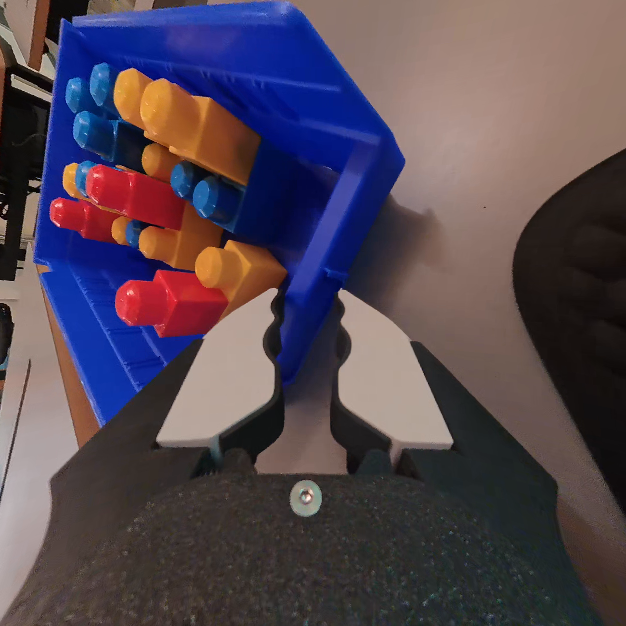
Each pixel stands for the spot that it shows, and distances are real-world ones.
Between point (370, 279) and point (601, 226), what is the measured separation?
0.100m

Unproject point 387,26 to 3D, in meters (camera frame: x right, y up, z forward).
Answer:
(0.045, 0.174, 0.164)

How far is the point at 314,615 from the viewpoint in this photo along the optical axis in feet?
0.122

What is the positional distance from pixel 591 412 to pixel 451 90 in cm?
16.4

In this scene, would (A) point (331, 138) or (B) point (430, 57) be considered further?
(B) point (430, 57)

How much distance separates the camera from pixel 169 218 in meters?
0.212

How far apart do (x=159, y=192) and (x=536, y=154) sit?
0.756 ft

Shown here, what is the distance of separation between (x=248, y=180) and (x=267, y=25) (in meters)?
0.090

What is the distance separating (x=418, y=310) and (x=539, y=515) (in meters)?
0.111

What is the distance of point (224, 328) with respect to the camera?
9.7 centimetres

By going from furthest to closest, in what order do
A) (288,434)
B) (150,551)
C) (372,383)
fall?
1. (288,434)
2. (372,383)
3. (150,551)

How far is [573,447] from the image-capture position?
0.117 m

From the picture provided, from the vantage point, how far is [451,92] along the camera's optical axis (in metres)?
0.144

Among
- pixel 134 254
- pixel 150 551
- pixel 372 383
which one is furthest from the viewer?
pixel 134 254

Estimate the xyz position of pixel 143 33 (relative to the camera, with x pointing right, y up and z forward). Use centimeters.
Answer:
(-8.9, 14.6, 13.9)

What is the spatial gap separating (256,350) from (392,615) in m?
0.065

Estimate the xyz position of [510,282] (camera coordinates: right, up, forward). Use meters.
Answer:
(0.094, 0.014, 0.129)

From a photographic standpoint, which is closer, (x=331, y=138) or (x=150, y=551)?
(x=150, y=551)

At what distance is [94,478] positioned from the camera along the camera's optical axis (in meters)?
0.054

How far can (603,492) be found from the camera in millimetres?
112

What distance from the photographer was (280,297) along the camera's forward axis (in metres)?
0.122

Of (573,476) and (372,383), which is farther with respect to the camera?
(573,476)

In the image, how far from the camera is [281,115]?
0.135 m
